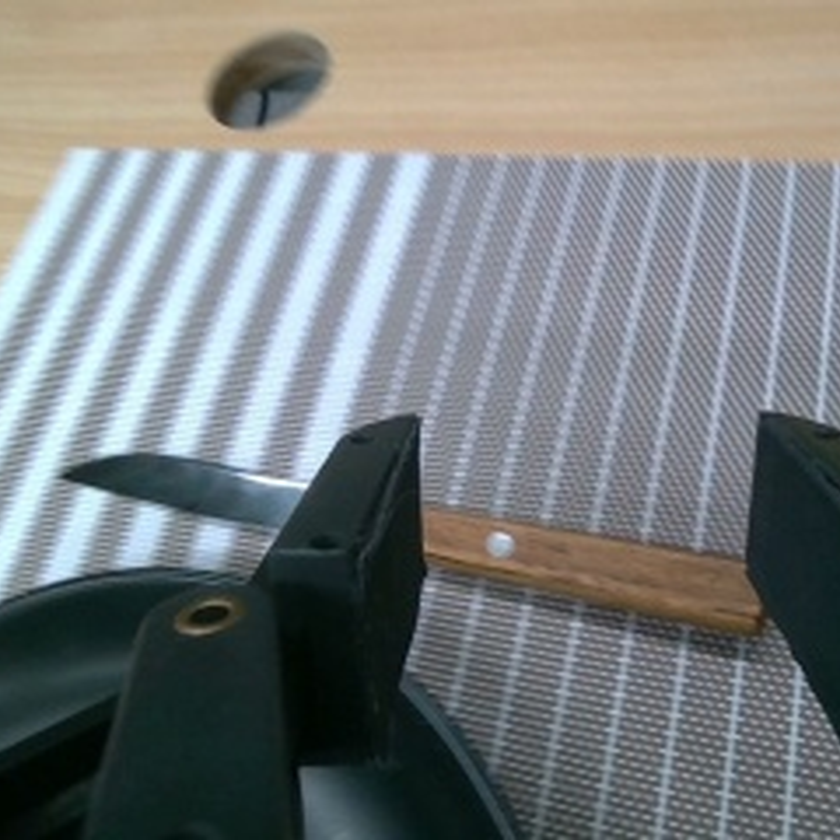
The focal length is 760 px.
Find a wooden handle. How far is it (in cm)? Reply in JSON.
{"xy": [670, 586], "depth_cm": 17.4}
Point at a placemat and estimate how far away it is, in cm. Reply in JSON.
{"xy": [582, 306], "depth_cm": 21.8}
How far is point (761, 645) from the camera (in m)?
0.173
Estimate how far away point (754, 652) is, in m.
0.172
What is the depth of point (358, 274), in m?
0.239
